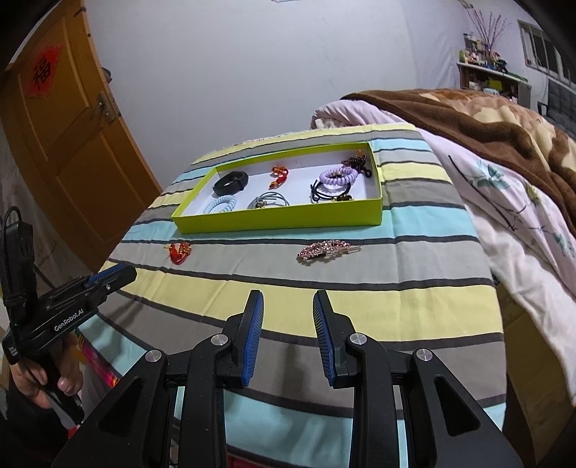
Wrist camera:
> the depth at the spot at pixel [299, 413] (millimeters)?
Somewhere near 117 millimeters.
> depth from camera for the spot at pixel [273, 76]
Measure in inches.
The spot at pixel [273, 76] sits about 42.5 inches away.
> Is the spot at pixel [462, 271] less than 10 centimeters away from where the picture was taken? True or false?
False
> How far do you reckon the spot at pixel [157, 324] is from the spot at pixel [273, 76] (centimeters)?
Roughly 140.9 centimeters.
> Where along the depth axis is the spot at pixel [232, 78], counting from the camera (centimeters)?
It's roughly 103.4 centimeters from the lens.
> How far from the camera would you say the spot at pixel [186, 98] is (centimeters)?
About 103.8 centimeters from the camera.
